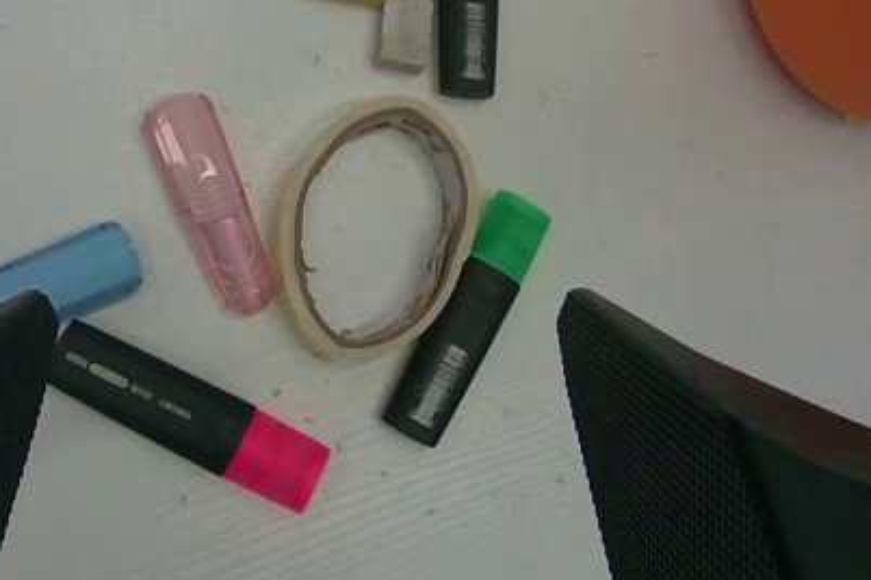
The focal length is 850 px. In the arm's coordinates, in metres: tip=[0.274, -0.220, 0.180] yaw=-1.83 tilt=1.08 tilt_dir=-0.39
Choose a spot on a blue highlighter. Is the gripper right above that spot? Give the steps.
Blue highlighter: pixel (85, 271)
Going straight down, the gripper lands at: (204, 379)
Gap right in the image ~ -0.043 m
Gap up in the image ~ 0.036 m
Image right, in the arm's axes = (cos(yaw), sin(yaw)) = (cos(-1.83), sin(-1.83)) = (-0.256, -0.967)
Image up, in the arm's axes = (-sin(yaw), cos(yaw)) = (0.967, -0.256)
Move = gap right * image right + gap up * image up = -0.043 * (-0.256, -0.967) + 0.036 * (0.967, -0.256) = (0.046, 0.032) m
Goal = tip + move = (0.274, -0.220) + (0.046, 0.032) = (0.320, -0.188) m
Length of the move = sqrt(0.046**2 + 0.032**2) = 0.056 m
Lined up (within 0.02 m)? 0.056 >= 0.02, so no
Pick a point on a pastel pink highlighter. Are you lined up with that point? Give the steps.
Pastel pink highlighter: pixel (183, 124)
Going straight down, the gripper lands at: (204, 379)
Gap right in the image ~ -0.012 m
Gap up in the image ~ 0.092 m
Image right, in the arm's axes = (cos(yaw), sin(yaw)) = (cos(-1.83), sin(-1.83)) = (-0.256, -0.967)
Image up, in the arm's axes = (-sin(yaw), cos(yaw)) = (0.967, -0.256)
Move = gap right * image right + gap up * image up = -0.012 * (-0.256, -0.967) + 0.092 * (0.967, -0.256) = (0.092, -0.012) m
Goal = tip + move = (0.274, -0.220) + (0.092, -0.012) = (0.366, -0.232) m
Length of the move = sqrt(0.092**2 + (-0.012)**2) = 0.093 m
Lined up (within 0.02 m)? 0.093 >= 0.02, so no
